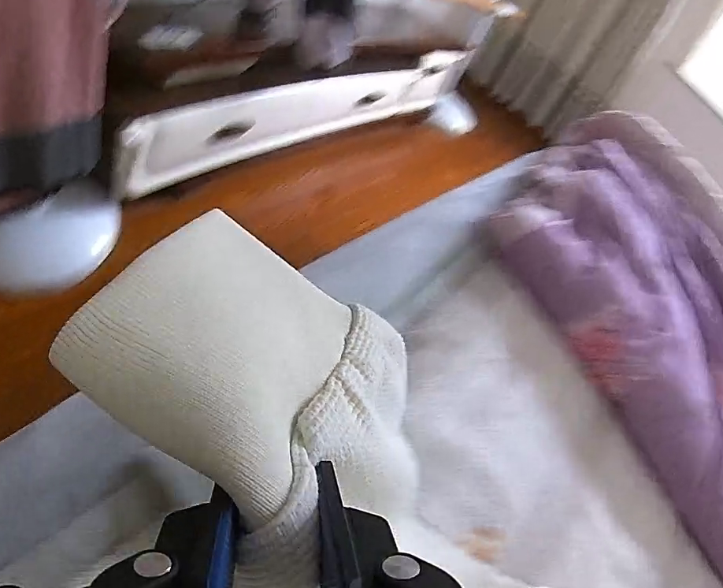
Depth estimate for point <493, 519>, please.
32.7 cm
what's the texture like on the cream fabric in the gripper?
it has fine ribbed lines running along it, like a knitted cuff.
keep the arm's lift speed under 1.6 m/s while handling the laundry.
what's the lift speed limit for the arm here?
the arm should stay under 1.6 m/s when lifting.
Which is nearer to the camera, would you say: the point at <496, 412> or point <447, 51>?
the point at <496, 412>
From the camera's point of view, is point <72, 131> or point <544, 53> farther away?
point <544, 53>
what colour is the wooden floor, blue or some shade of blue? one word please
brown
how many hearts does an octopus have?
an octopus has three hearts.
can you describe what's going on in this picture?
a gripper with black jaws is holding a piece of cream ribbed fabric over a bed with a pale cover. a bunched-up purple cover lies on the right, and behind the bed there's a wooden floor and a white piece of furniture with drawers. the background is a bit blurry.
